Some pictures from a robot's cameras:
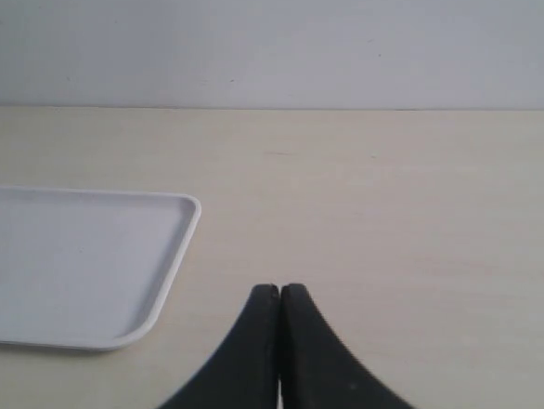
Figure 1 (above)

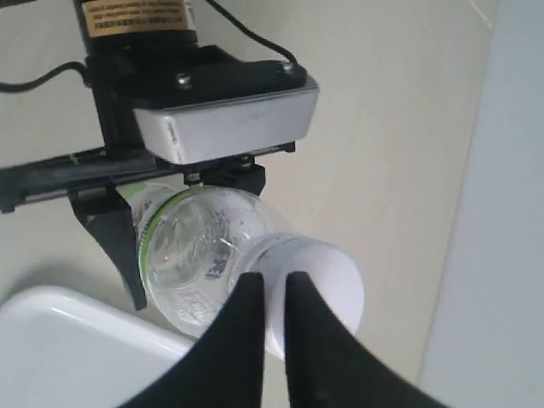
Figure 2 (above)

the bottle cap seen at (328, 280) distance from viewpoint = 5 in
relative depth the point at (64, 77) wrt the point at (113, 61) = 6 in
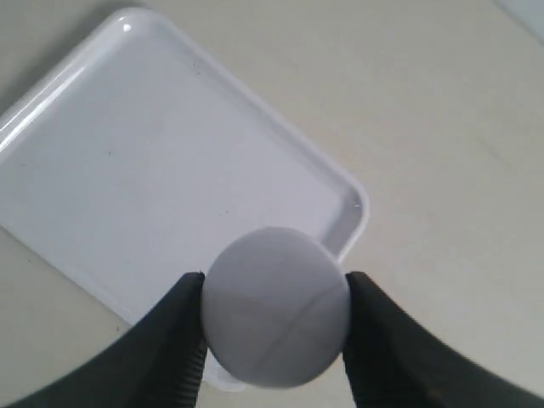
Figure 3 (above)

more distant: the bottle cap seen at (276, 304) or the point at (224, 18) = The point at (224, 18)
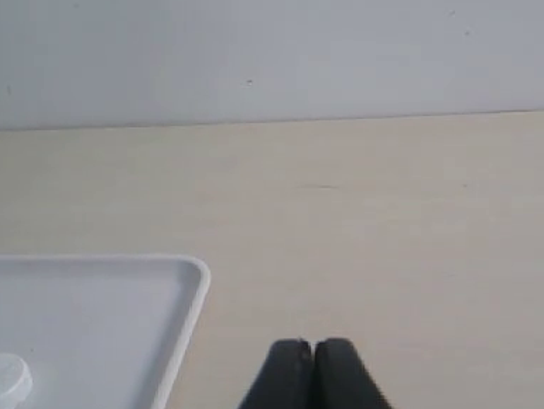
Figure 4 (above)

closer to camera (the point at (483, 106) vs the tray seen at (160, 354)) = The tray seen at (160, 354)
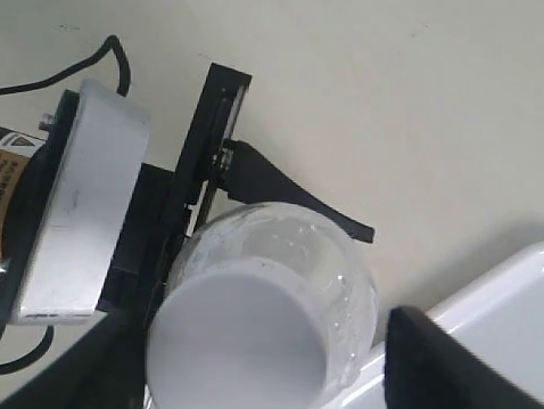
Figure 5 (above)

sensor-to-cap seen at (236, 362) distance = 4 in
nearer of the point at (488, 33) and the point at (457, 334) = The point at (457, 334)
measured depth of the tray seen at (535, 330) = 13 in
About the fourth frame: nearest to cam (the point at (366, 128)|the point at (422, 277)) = The point at (422, 277)
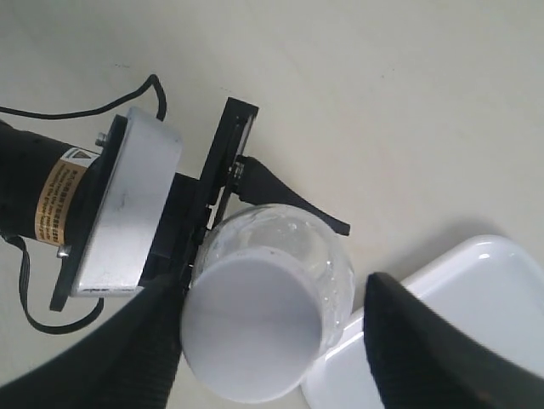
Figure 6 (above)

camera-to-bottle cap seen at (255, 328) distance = 4 in
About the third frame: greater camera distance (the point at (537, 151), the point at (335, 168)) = The point at (537, 151)
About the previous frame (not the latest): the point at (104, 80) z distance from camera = 17 in
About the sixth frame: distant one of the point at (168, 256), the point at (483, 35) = The point at (483, 35)
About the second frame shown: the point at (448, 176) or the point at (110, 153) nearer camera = The point at (110, 153)
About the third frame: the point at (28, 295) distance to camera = 12 in
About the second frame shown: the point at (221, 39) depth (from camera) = 15 in
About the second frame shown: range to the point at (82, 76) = 13 in
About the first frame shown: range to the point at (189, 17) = 24 in
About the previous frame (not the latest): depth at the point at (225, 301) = 4 in
